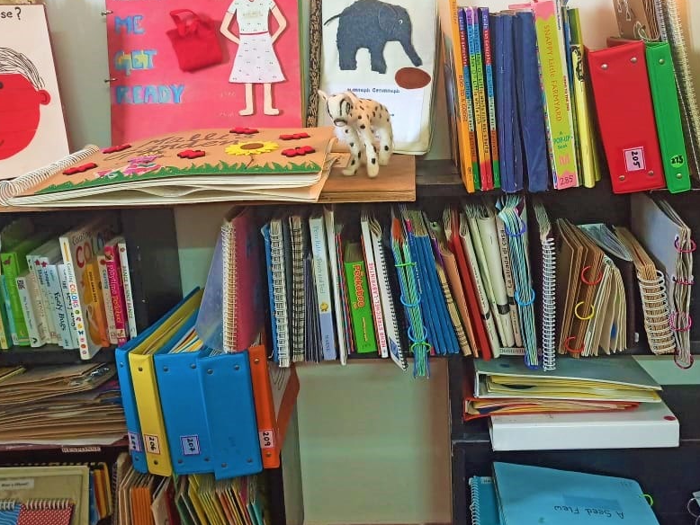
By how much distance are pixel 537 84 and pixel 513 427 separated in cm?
64

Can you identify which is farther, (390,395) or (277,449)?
(390,395)

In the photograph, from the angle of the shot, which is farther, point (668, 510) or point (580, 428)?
point (668, 510)

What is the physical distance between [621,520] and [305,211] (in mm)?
895

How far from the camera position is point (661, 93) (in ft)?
3.89

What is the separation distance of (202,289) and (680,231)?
1.01m

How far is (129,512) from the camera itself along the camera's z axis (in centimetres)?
158

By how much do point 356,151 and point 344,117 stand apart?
0.07m

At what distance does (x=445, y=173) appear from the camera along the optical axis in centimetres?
139

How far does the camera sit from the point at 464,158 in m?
1.27

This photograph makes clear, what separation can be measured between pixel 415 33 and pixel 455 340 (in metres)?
0.61

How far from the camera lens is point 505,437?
140 cm

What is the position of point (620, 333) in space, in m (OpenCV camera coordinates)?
(0.49, 0.13, 1.33)

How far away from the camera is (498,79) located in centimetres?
122

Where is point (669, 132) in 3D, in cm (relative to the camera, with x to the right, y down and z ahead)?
(53, -22, 120)

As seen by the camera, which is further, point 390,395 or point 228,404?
point 390,395

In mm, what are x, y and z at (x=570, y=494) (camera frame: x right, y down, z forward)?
(467, 490, 1576)

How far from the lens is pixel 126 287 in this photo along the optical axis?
148 centimetres

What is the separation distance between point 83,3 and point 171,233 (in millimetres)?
506

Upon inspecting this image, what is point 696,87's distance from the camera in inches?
47.7

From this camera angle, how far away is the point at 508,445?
140 cm
